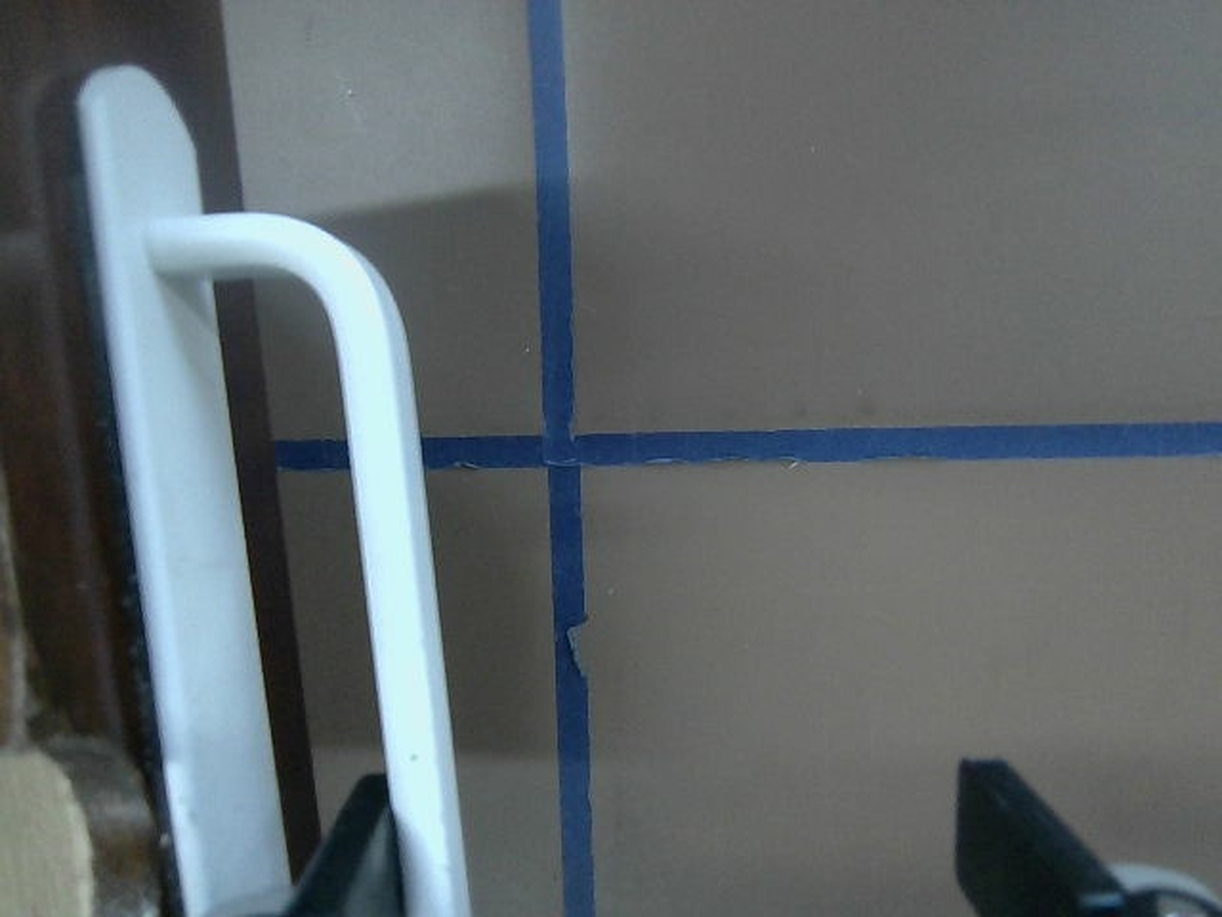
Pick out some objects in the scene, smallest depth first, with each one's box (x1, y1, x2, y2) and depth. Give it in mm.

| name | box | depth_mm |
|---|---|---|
| dark brown wooden door | [0, 0, 319, 875] | 139 |
| white door handle | [78, 67, 470, 917] | 143 |
| blue tape | [577, 422, 1222, 466] | 258 |
| blue tape | [529, 0, 575, 462] | 264 |
| blue tape | [548, 466, 596, 917] | 271 |
| blue tape | [275, 436, 542, 472] | 272 |

